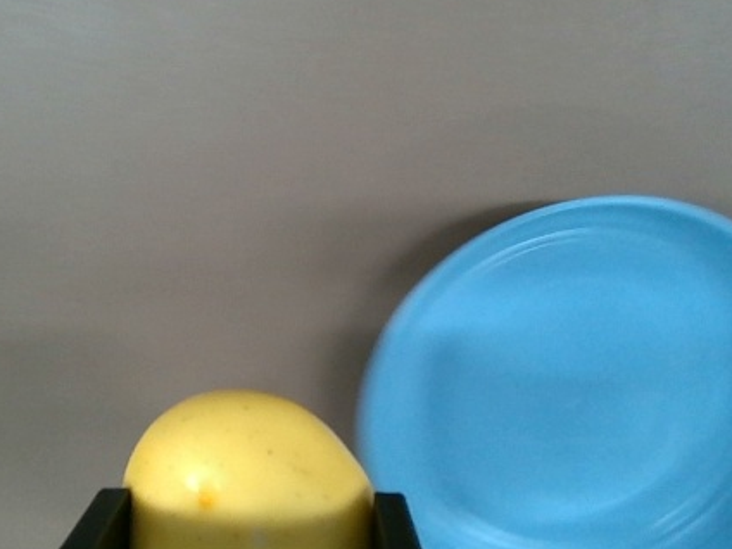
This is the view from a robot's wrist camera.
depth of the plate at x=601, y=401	0.32 meters
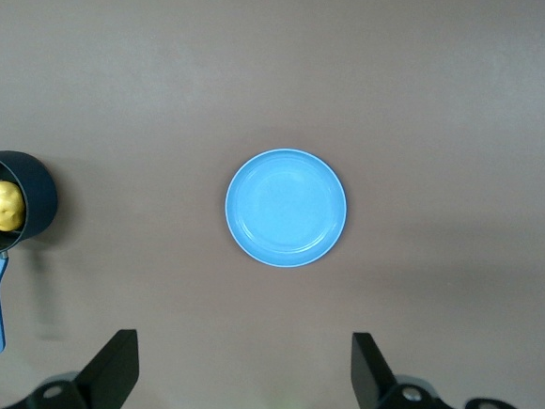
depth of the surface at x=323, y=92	0.58 meters
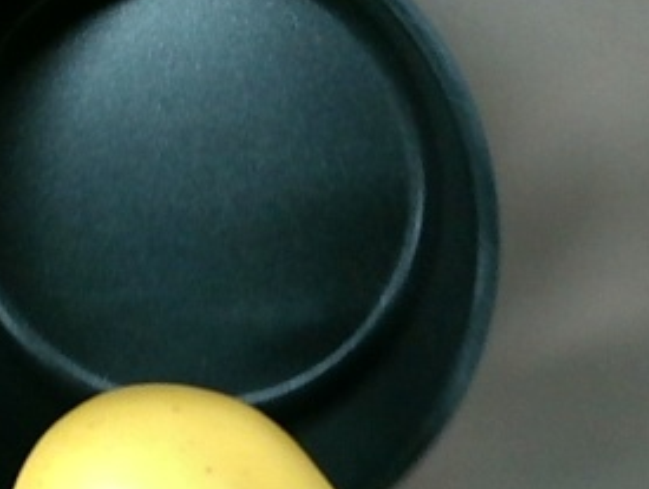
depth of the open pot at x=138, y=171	0.28 meters
